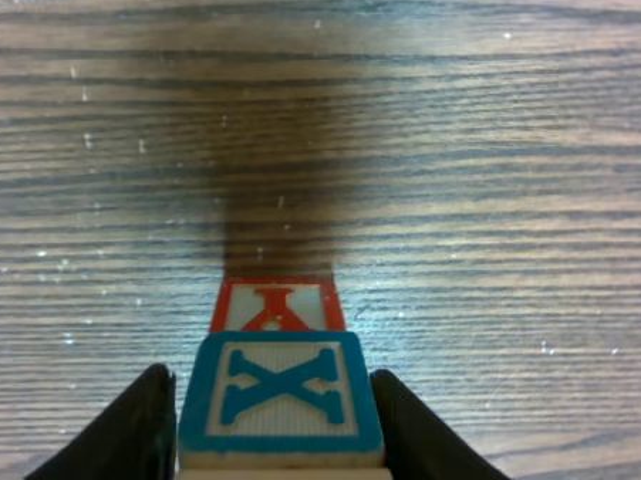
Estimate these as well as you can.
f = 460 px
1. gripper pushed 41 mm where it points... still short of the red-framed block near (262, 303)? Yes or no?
No
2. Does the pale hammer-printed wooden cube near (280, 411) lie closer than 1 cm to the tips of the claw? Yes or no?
No
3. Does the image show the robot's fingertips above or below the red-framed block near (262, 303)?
Below
